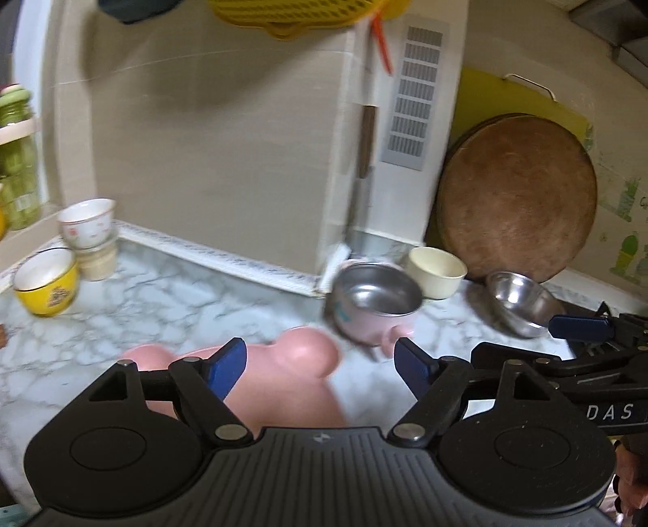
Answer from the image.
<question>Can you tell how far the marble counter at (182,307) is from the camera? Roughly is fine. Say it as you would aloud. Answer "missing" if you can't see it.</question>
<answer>forty-three centimetres</answer>
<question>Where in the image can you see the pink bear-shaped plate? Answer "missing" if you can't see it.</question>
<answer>(283,384)</answer>
